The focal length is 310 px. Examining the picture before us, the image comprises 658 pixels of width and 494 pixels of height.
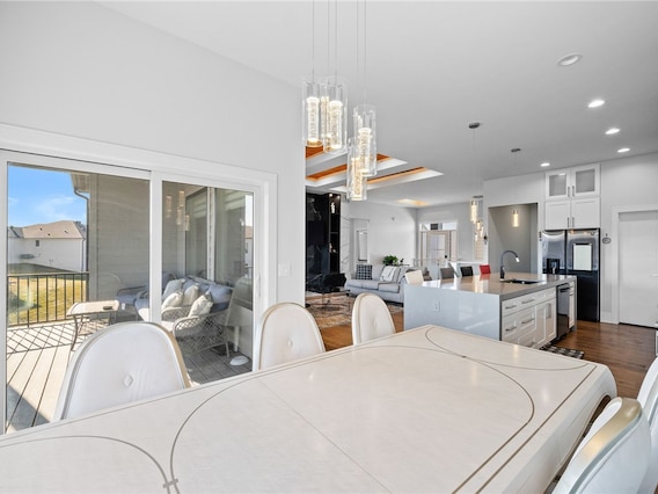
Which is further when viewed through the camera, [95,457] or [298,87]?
[298,87]

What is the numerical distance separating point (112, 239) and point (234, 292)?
39.4 inches

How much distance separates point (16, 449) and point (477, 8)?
2914 millimetres

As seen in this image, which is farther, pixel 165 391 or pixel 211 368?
pixel 211 368

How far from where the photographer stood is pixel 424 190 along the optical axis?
26.2ft

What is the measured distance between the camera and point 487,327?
2.82 metres

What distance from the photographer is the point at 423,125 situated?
3.77 metres

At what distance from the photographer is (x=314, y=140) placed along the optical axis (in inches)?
63.3

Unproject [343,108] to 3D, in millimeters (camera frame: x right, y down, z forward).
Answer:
(78, -706, 1567)

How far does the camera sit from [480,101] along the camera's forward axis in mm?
3113

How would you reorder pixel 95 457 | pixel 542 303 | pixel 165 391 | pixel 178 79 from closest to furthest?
pixel 95 457
pixel 165 391
pixel 178 79
pixel 542 303

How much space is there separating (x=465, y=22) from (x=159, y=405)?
8.91 ft

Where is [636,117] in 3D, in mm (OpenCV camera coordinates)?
(3546, -1488, 3389)

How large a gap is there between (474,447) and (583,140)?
197 inches

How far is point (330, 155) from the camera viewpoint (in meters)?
5.24

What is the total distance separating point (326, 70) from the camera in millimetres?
2628

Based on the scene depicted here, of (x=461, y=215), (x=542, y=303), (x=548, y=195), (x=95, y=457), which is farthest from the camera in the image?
(x=461, y=215)

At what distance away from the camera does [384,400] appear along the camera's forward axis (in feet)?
3.56

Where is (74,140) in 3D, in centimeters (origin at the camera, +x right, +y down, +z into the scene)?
(-152, -64, 192)

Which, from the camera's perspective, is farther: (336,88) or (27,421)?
(27,421)

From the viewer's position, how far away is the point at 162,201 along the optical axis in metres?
2.34

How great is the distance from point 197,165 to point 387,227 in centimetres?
857

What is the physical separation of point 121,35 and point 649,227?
7077 mm
